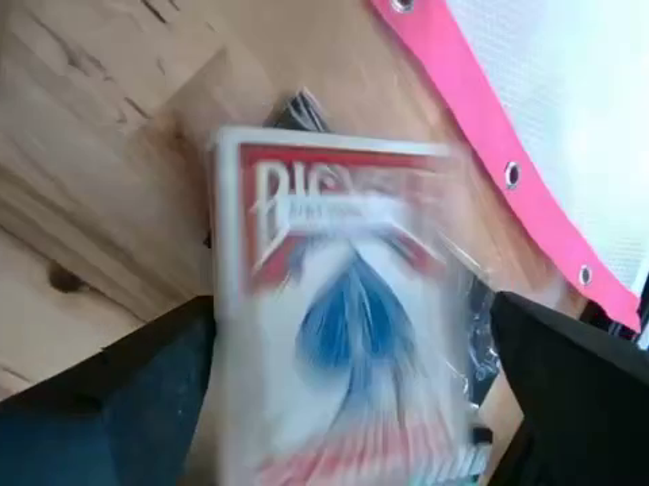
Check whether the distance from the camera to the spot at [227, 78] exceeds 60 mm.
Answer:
Yes.
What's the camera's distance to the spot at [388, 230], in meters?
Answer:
0.123 m.
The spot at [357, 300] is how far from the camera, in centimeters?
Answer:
11.7 cm.
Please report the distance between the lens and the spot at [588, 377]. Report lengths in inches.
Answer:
3.0 in.
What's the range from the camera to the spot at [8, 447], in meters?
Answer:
0.041 m.
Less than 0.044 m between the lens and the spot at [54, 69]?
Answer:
No.
